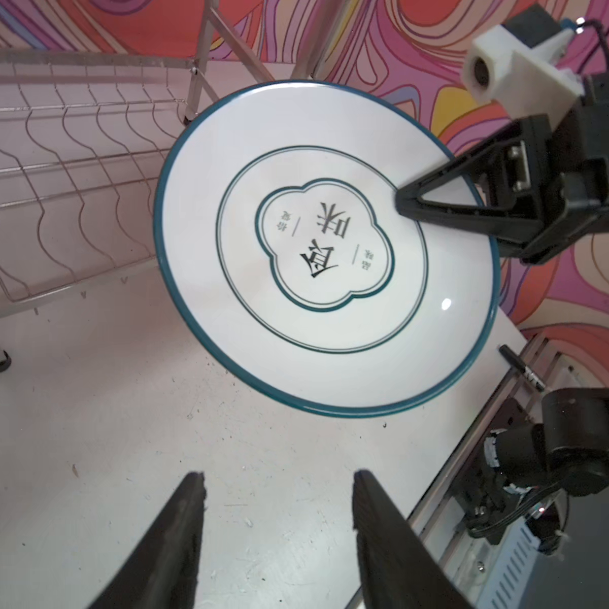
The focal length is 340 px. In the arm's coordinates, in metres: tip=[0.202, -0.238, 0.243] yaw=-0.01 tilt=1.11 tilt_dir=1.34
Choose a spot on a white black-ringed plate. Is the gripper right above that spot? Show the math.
White black-ringed plate: at (327, 248)
Spot straight below the gripper: (155, 531)
Offset right in the picture ≈ 0.048 m
Offset up in the picture ≈ 0.127 m
Picture right, in the arm's axes = (cos(yaw), sin(yaw)) = (cos(-0.01), sin(-0.01)) = (1.000, -0.010)
Picture up, in the arm's axes = (-sin(yaw), cos(yaw)) = (0.010, 1.000)
Move = offset right × picture right + offset up × picture up = 0.048 × (1.000, -0.010) + 0.127 × (0.010, 1.000) = (0.049, 0.127) m
Target = tip + move = (0.202, -0.238) + (0.049, 0.127) = (0.251, -0.111) m
Length of the move = √(0.049² + 0.127²) = 0.136 m
Lined up (within 0.02 m)? 0.136 ≥ 0.02, so no
